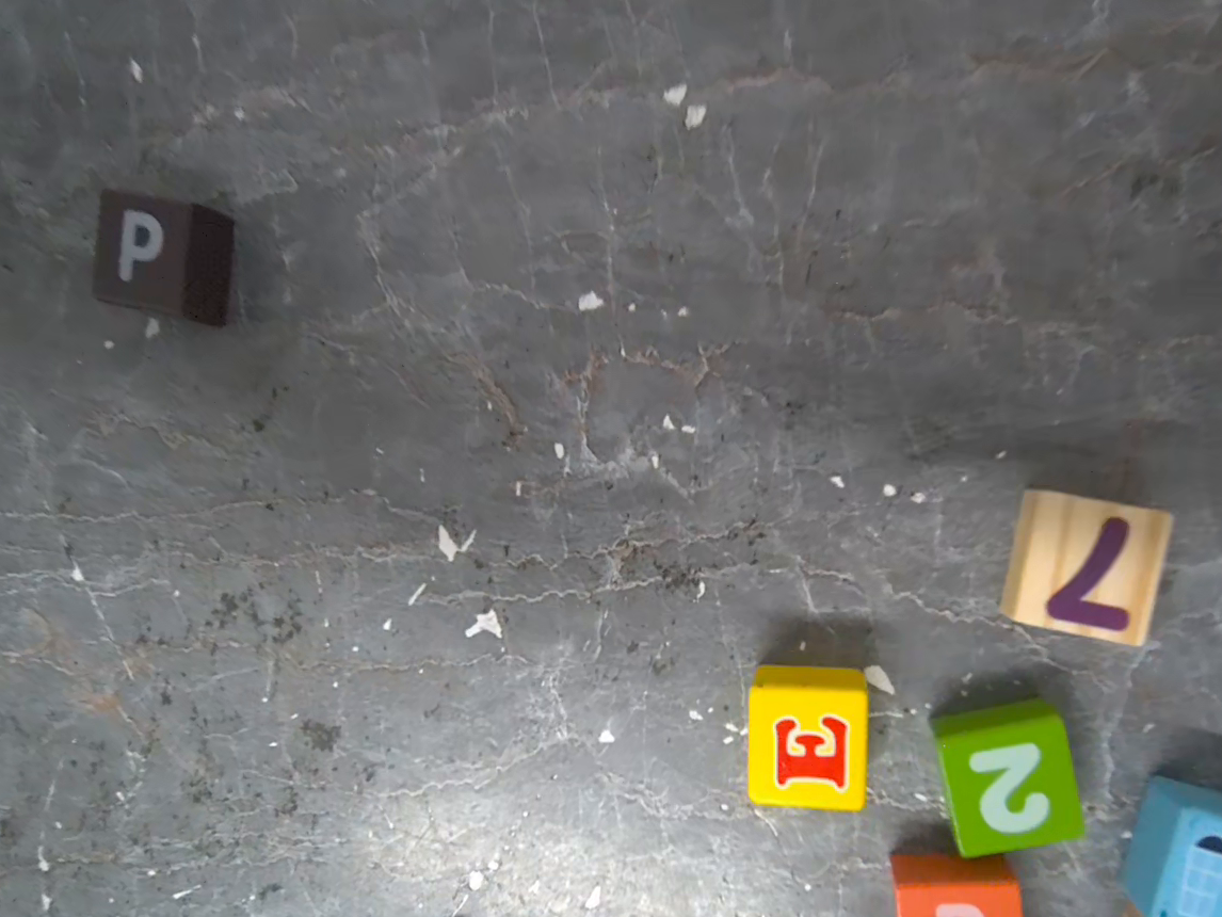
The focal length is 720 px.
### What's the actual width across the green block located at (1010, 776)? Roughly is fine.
about 3 centimeters

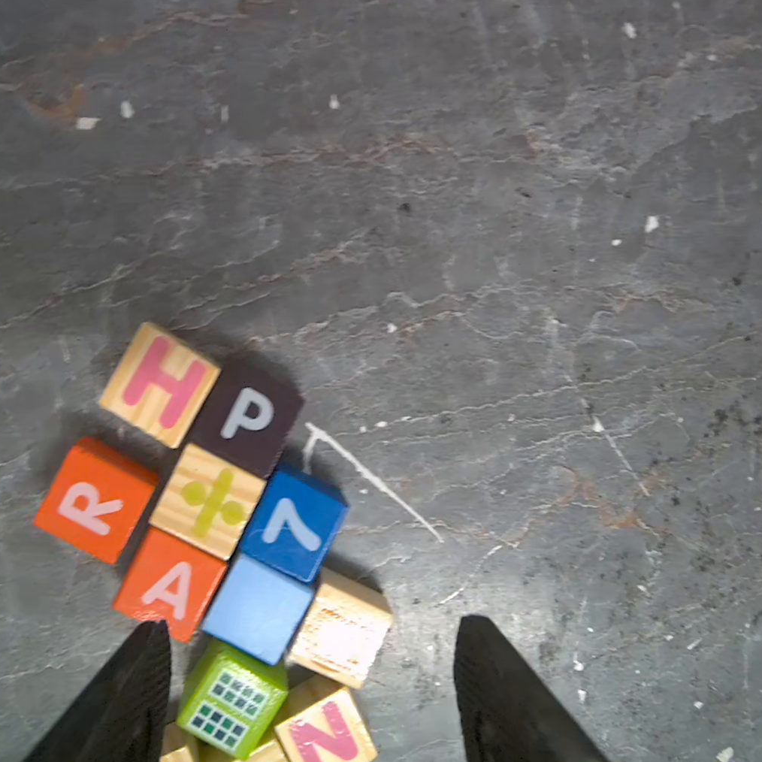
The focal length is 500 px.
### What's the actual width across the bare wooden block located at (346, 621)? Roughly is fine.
about 3 centimeters

